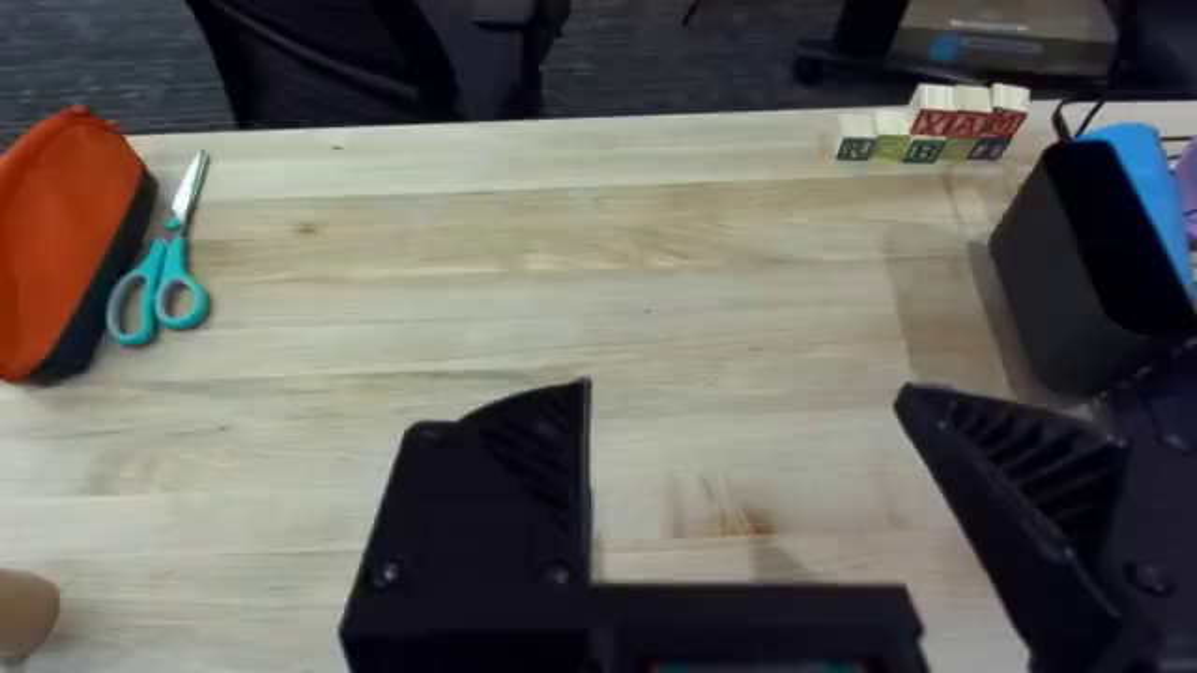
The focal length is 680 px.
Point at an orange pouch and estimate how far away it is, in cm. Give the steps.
Location: (77, 180)
Opposite edges: (78, 107), (78, 371)
Apparent size = 371 - 107 = 264 px
Actual size ≈ 22.6 cm
Distance = focal length * actual size / apparent size = 680 * 22.6 / 264 = 58.2 cm
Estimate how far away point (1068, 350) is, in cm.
45.0
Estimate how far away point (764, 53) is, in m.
1.957
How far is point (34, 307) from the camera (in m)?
0.524
